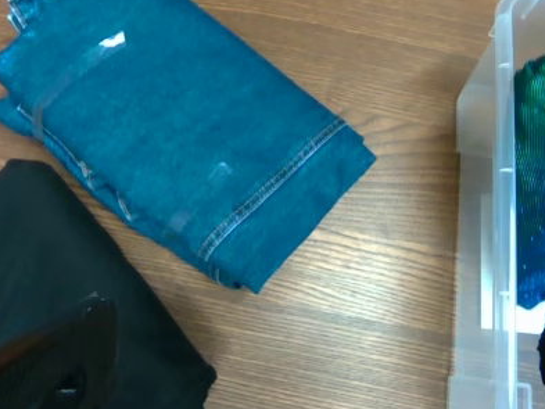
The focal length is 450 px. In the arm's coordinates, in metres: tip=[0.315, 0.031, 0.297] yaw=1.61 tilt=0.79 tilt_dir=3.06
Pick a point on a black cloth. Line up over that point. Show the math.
Black cloth: at (21, 255)
Where the gripper would land: (288, 320)
Offset right in the picture: about -0.199 m
Offset up in the picture: about 0.043 m
Picture right, in the arm's axes = (cos(yaw), sin(yaw)) = (cos(1.61), sin(1.61)) = (-0.039, 0.999)
Picture up, in the arm's axes = (-sin(yaw), cos(yaw)) = (-0.999, -0.039)
Move = offset right * picture right + offset up * picture up = -0.199 * (-0.039, 0.999) + 0.043 * (-0.999, -0.039) = (-0.035, -0.200) m
Target = tip + move = (0.315, 0.031) + (-0.035, -0.200) = (0.280, -0.169) m
Distance to move = sqrt((-0.035)^2 + (-0.200)^2) = 0.203 m
Lined up before the move (within 0.02 m)? 0.203 >= 0.02, so no
